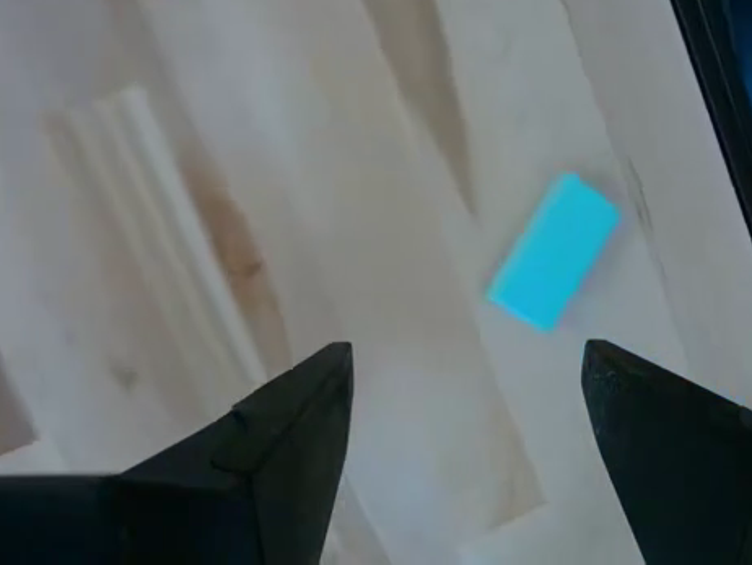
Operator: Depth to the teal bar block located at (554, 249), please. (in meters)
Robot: 0.220
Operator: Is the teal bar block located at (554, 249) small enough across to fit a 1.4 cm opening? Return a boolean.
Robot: false
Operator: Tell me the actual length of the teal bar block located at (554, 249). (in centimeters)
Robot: 6.4
